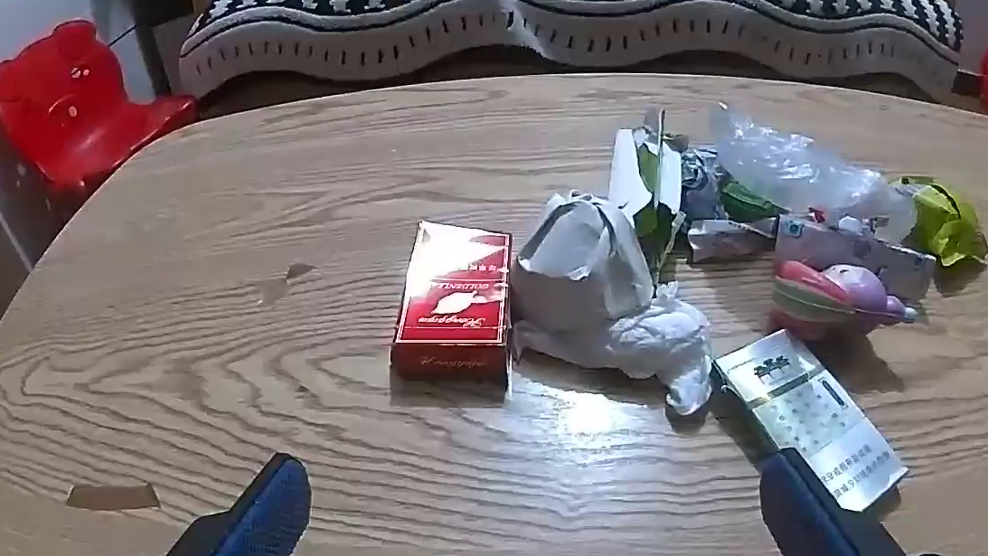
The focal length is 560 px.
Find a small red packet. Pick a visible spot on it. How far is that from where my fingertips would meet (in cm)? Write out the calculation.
Where the fingertips would meet: at (525, 445), depth ≈ 13.1 cm
Small red packet: at (453, 323), depth ≈ 27.0 cm
Ahead = object depth - fingertip depth = 27.0 - 13.1 = 13.9 cm
Right of the fingertips ≈ -3.6 cm
Down from the fingertips ≈ -2.4 cm
Straight-line distance = √(ahead² + right² + down²) = √(13.9² + (-3.6)² + (-2.4)²) = 14.6 cm
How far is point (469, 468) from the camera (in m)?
0.24
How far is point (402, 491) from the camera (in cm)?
23.2
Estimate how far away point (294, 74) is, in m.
0.90
